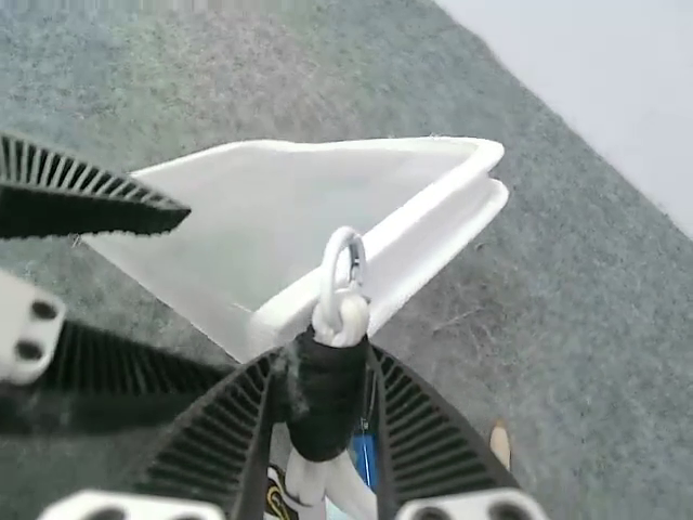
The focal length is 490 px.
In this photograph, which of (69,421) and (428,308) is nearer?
(69,421)

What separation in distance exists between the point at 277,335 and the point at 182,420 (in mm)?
41

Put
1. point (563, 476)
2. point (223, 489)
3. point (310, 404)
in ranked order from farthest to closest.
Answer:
point (563, 476) > point (310, 404) > point (223, 489)

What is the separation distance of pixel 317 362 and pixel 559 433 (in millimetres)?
227

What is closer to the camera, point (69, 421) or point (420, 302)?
point (69, 421)

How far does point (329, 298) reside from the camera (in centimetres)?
11.8

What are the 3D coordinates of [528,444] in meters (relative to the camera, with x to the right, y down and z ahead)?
(0.099, 0.105, 0.281)

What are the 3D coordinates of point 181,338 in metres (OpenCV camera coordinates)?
(-0.097, 0.043, 0.273)

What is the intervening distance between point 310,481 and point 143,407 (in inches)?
1.94

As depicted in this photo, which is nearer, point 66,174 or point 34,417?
point 34,417

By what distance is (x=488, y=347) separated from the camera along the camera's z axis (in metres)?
0.303

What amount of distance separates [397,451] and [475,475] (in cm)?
1.4

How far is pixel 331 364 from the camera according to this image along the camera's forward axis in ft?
0.384

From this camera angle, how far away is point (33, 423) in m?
0.099

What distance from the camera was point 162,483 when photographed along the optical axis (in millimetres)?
78

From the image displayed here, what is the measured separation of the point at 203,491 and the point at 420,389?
49mm

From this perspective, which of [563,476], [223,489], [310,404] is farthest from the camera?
[563,476]

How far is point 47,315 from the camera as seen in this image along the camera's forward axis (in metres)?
0.107

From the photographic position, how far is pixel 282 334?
13.1 cm

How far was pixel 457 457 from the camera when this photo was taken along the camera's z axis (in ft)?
0.285

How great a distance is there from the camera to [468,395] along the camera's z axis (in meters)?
0.287

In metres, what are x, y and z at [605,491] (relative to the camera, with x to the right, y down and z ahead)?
(0.142, 0.131, 0.278)
